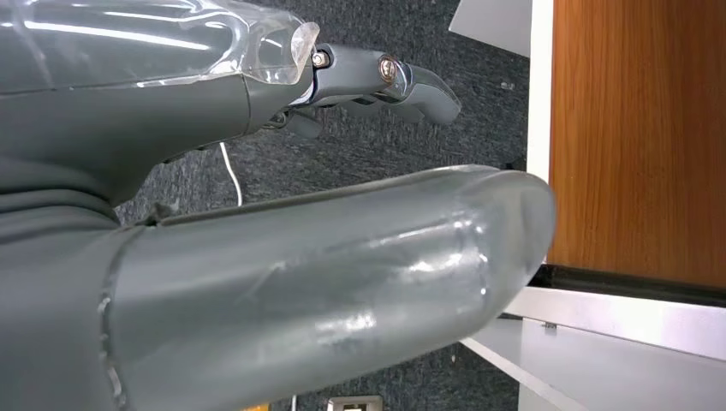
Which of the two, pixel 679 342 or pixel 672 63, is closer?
pixel 679 342

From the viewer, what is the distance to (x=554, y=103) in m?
0.20

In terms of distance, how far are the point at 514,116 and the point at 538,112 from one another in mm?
922

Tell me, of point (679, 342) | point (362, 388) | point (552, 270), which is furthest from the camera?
point (362, 388)

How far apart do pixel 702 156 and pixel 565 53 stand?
0.393 ft

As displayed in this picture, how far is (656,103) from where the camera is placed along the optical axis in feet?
0.76

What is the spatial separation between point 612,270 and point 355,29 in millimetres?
881

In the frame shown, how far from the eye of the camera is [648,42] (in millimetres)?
236

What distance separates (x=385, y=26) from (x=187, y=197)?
642 mm

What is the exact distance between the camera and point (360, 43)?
36.29 inches

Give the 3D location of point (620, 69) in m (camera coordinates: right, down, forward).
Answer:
(0.158, -0.086, 0.225)

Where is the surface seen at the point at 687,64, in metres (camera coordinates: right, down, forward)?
(0.216, -0.097, 0.245)

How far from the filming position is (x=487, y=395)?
2.926 feet

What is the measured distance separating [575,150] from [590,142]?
13 millimetres

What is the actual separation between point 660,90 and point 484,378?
82.8 centimetres

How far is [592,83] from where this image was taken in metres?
0.22

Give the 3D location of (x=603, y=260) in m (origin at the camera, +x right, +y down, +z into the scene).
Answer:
(0.131, 0.028, 0.201)

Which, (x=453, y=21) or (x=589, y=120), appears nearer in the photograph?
(x=589, y=120)

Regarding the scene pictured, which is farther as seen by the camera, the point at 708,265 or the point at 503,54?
the point at 503,54

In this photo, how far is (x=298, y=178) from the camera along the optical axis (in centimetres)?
82.3

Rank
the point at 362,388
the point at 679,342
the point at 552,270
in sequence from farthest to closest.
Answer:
the point at 362,388
the point at 552,270
the point at 679,342

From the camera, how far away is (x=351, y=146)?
0.88m

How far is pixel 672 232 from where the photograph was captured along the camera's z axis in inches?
8.69
